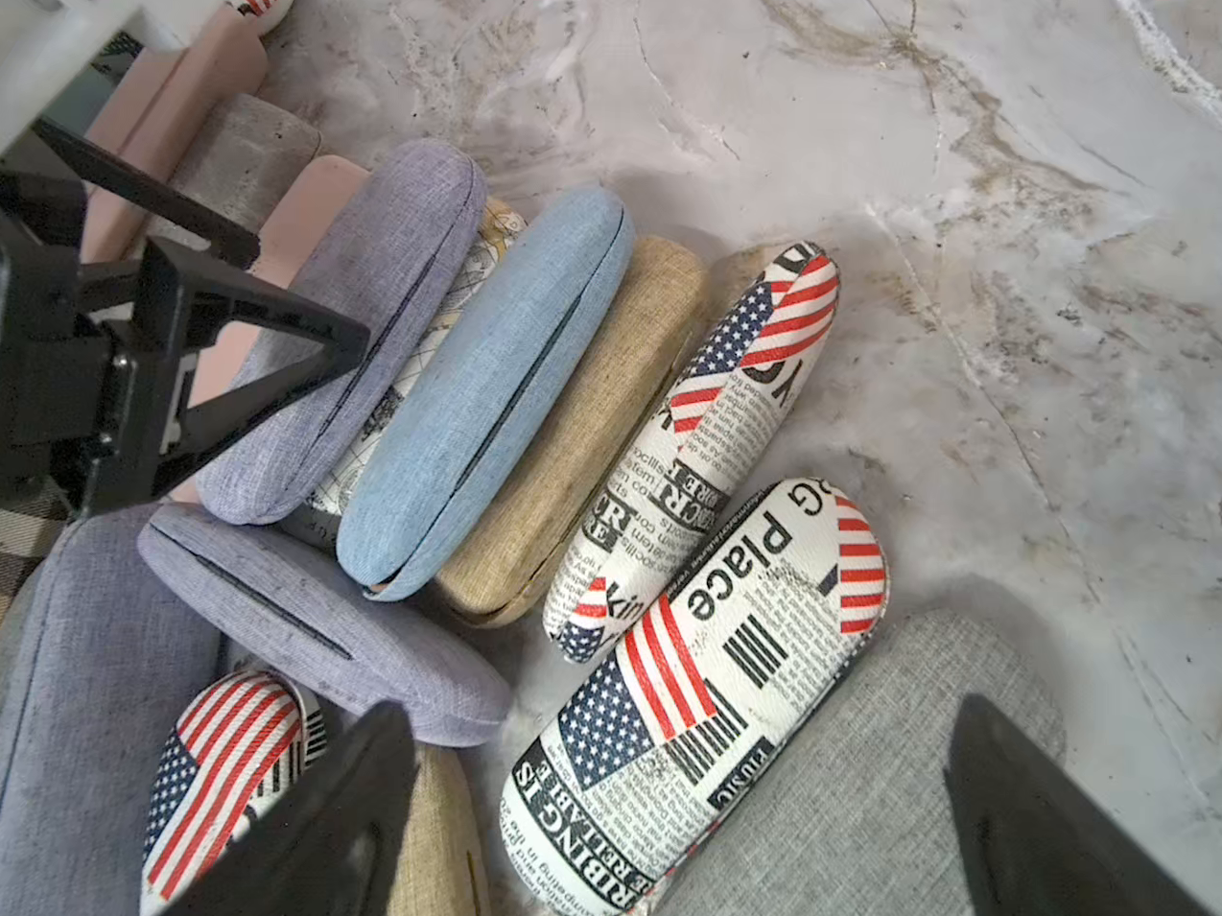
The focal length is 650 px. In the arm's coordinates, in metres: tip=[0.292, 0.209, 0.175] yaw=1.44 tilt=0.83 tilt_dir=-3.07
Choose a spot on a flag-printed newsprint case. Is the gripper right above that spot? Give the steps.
Flag-printed newsprint case: at (716, 674)
Where the gripper would land: (766, 668)
Gap right in the image ~ -0.016 m
Gap up in the image ~ -0.002 m
Image right, in the arm's axes = (cos(yaw), sin(yaw)) = (cos(1.44), sin(1.44)) = (0.130, 0.991)
Image up, in the arm's axes = (-sin(yaw), cos(yaw)) = (-0.991, 0.130)
Move = gap right * image right + gap up * image up = -0.016 * (0.130, 0.991) + (-0.002) * (-0.991, 0.130) = (0.000, -0.016) m
Goal = tip + move = (0.292, 0.209) + (0.000, -0.016) = (0.292, 0.193) m
Length of the move = sqrt(0.000**2 + (-0.016)**2) = 0.016 m
Lined up (within 0.02 m)? 0.016 < 0.02, so yes
